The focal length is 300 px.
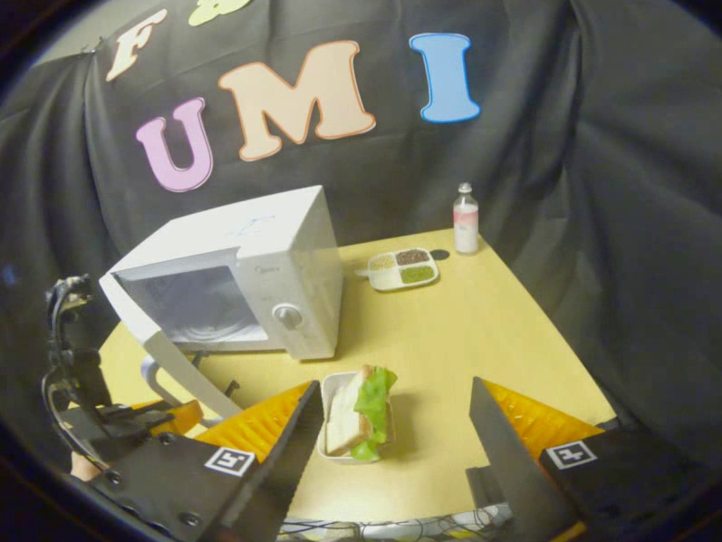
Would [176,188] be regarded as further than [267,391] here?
Yes

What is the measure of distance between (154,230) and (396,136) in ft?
2.895

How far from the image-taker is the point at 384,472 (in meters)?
0.280

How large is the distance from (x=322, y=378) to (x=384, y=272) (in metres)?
0.325

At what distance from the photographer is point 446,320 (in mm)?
507

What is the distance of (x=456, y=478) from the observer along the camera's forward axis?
248 millimetres

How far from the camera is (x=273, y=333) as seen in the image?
0.487m

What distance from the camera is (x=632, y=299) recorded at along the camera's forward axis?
0.512 m

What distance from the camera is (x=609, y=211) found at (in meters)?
0.545

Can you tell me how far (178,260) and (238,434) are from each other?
0.415 m

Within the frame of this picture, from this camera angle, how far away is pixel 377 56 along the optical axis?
533 mm

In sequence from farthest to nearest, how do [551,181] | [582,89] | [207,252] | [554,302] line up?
[554,302] → [551,181] → [582,89] → [207,252]

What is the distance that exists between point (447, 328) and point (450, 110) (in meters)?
0.605

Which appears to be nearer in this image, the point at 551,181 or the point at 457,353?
the point at 457,353

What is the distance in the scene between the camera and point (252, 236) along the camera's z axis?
1.351 feet

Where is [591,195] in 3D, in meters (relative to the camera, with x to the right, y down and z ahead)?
(0.638, -0.241, 0.596)

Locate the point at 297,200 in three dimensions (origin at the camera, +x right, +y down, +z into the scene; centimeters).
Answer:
(-12.4, -15.2, 53.7)

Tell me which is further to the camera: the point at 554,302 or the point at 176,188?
the point at 554,302

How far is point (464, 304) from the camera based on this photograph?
535 mm

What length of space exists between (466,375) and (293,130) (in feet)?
2.409

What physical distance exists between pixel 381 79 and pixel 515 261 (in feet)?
2.519

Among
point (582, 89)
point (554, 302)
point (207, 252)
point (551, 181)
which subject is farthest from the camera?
point (554, 302)

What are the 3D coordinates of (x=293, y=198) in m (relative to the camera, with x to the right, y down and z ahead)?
(-0.138, -0.166, 0.562)
